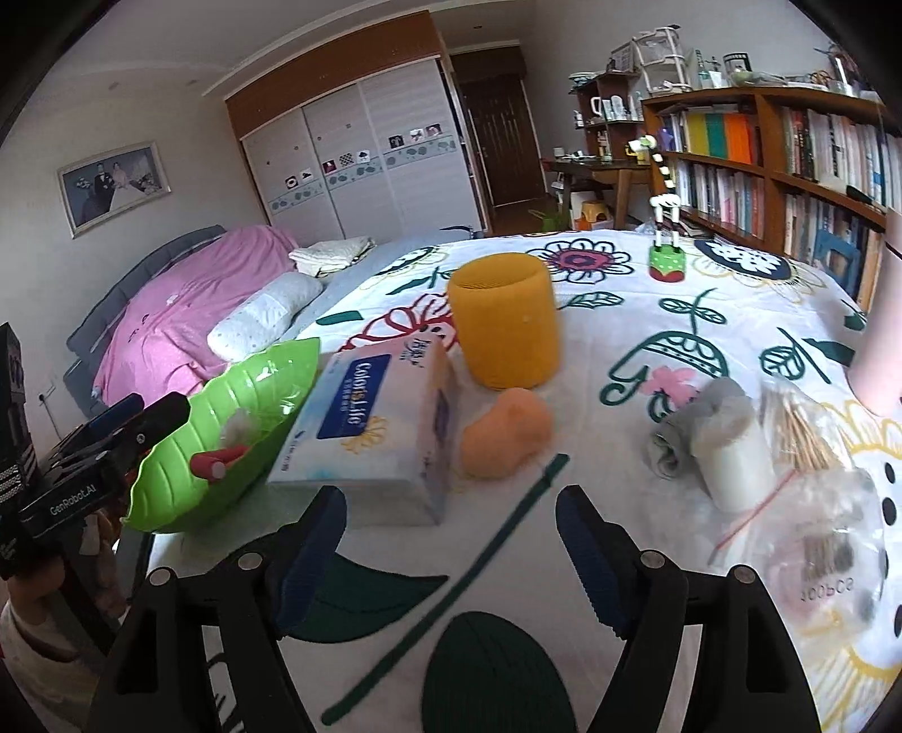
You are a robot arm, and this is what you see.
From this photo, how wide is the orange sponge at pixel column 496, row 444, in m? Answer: Around 0.033 m, I'd say.
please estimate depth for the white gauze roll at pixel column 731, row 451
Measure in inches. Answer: 4.4 in, roughly.
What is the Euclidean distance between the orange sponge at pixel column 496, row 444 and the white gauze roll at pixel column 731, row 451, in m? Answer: Around 0.117 m, point to point.
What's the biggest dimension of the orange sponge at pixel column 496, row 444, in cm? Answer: I'd put the orange sponge at pixel column 496, row 444 at 5.7 cm.
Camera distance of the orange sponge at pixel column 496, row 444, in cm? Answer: Roughly 17.8 cm.
